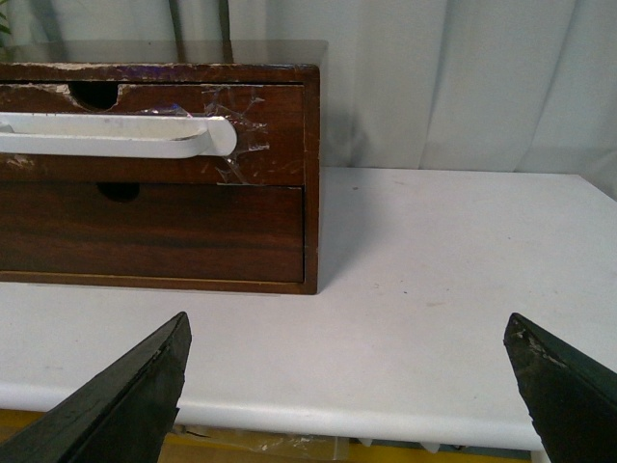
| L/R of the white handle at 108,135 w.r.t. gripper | Left |
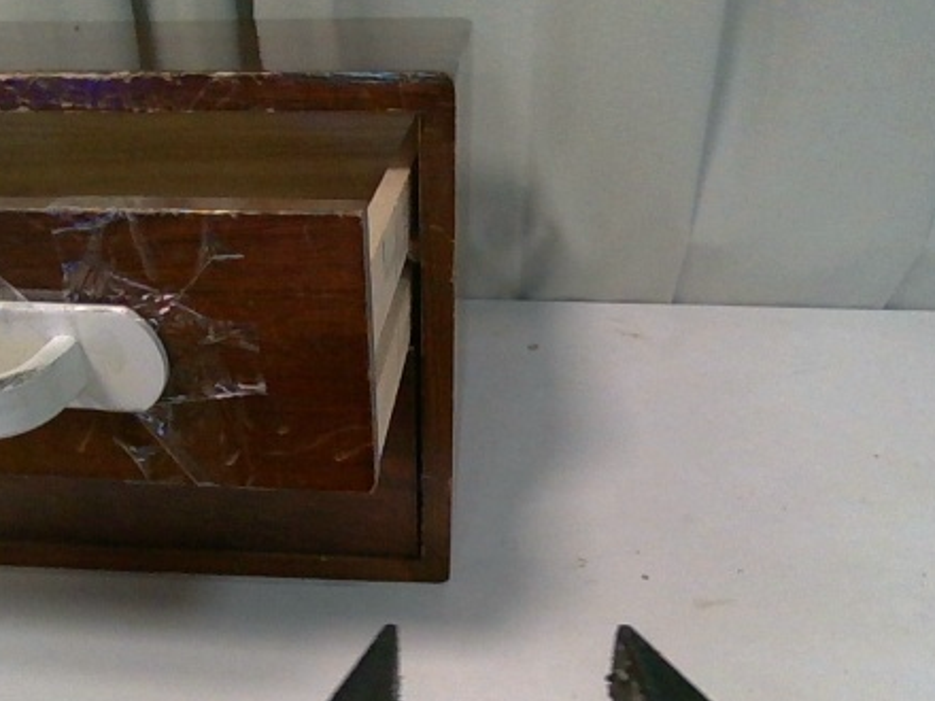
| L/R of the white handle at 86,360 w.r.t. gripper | Left |
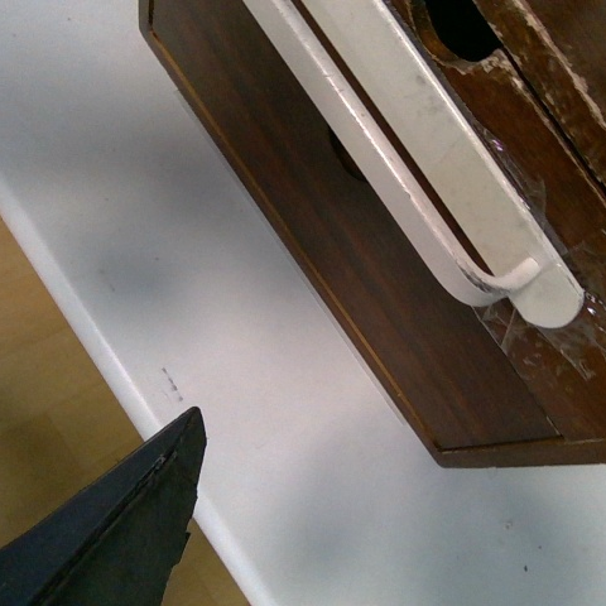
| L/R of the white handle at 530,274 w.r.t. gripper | Right |
